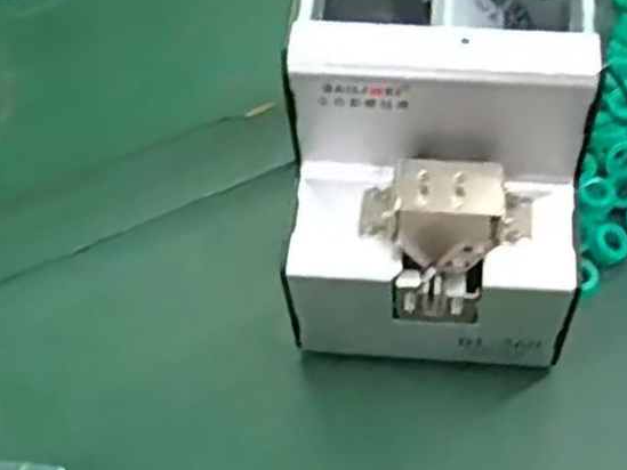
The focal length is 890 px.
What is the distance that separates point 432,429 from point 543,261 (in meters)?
0.12

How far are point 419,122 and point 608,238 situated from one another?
0.14m

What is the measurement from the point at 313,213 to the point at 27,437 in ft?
0.59

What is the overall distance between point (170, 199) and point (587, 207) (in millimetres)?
230

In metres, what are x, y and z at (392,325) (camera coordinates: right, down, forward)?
(0.036, 0.041, 0.399)

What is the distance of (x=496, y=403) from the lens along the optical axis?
0.43 meters

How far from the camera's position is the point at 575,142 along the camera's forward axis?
0.37m

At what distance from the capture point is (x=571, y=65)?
0.35m

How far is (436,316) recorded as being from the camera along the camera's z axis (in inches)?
15.36

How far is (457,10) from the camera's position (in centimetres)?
38.9

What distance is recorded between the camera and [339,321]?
404 millimetres

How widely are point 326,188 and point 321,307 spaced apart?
0.174 ft

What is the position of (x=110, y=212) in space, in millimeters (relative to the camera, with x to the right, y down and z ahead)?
(-112, -12, 512)

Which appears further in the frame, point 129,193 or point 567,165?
point 129,193

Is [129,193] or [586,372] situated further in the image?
[129,193]

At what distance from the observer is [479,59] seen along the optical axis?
0.35 meters

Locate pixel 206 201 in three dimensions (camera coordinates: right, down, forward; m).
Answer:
(-0.059, -0.018, 0.506)

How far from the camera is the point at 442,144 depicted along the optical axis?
394 mm

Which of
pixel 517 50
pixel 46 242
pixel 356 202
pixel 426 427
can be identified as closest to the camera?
pixel 517 50

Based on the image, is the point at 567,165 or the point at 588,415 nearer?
the point at 567,165

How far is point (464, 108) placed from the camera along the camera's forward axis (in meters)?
0.38

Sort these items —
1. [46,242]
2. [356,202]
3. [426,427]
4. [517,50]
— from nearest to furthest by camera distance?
[517,50] → [356,202] → [426,427] → [46,242]

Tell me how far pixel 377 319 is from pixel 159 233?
0.15 m
